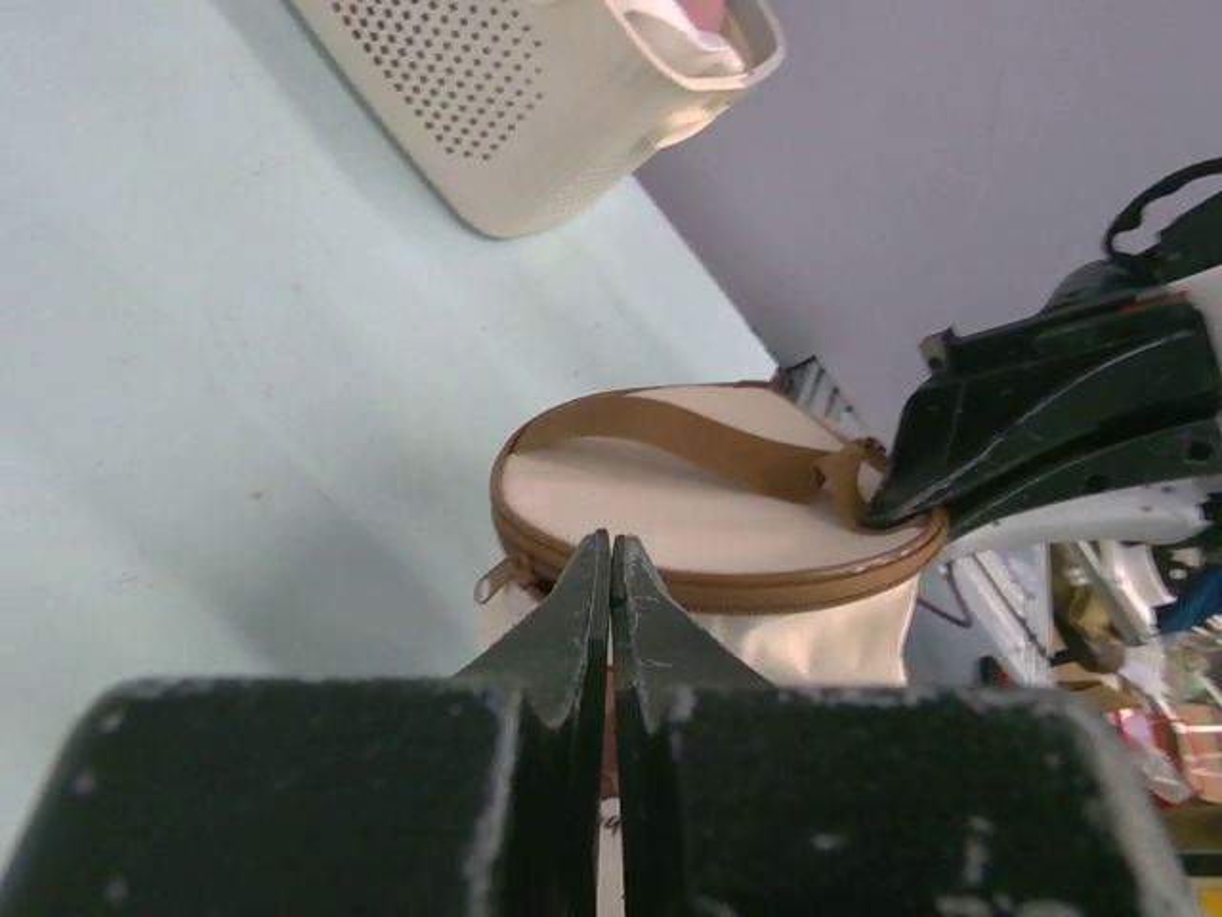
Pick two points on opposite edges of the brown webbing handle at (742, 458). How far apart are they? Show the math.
Physical size ≈ 12.1 cm
Endpoints: (544, 413), (855, 484)
Size in the image = √((855 - 544)² + (484 - 413)²) = 319 px
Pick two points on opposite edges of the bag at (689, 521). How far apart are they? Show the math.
Physical size ≈ 14.8 cm
Endpoints: (491, 492), (935, 557)
Size in the image = √((935 - 491)² + (557 - 492)²) = 449 px
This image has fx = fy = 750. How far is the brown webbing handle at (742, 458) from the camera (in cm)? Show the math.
Depth = focal length · physical size / size in the image = 750 · 12.1 / 319 = 28.4 cm
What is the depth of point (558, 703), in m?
0.071
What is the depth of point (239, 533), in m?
0.362
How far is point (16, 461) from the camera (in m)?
0.310
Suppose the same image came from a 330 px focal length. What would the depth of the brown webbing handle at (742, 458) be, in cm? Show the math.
Depth = focal length · physical size / size in the image = 330 · 12.1 / 319 = 12.5 cm
